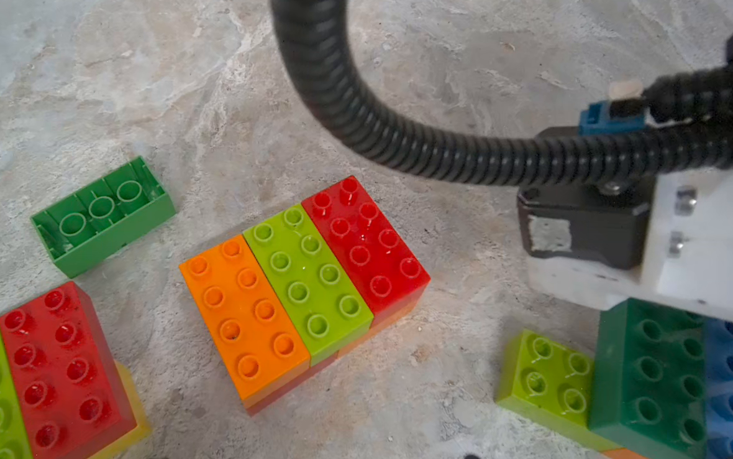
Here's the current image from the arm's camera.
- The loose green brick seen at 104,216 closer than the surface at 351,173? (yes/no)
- yes
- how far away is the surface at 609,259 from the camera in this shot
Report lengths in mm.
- 159 millimeters
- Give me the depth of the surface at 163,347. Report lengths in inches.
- 7.6 inches
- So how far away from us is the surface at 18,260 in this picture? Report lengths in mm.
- 202 millimeters
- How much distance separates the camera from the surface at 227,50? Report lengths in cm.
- 29.5 centimeters
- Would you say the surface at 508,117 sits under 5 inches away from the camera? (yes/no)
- no
